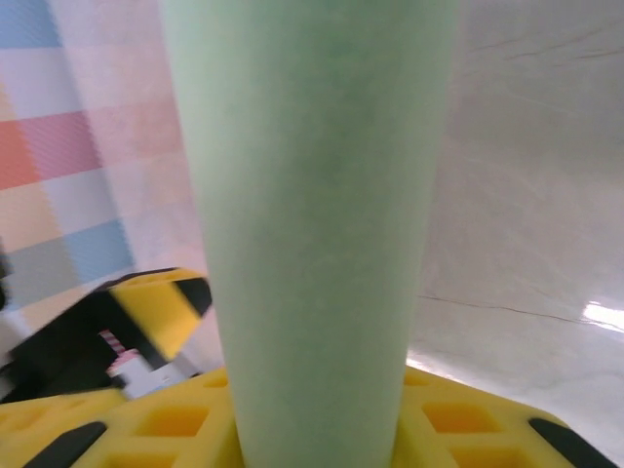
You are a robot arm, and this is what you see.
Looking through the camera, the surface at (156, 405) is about 0.070 meters away.
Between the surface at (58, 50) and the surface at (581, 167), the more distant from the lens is the surface at (58, 50).
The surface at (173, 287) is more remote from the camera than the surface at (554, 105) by 0.109 meters.
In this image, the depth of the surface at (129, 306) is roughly 0.228 meters.
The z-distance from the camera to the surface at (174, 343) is 0.235 meters.
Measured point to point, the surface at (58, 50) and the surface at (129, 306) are 0.475 meters apart.
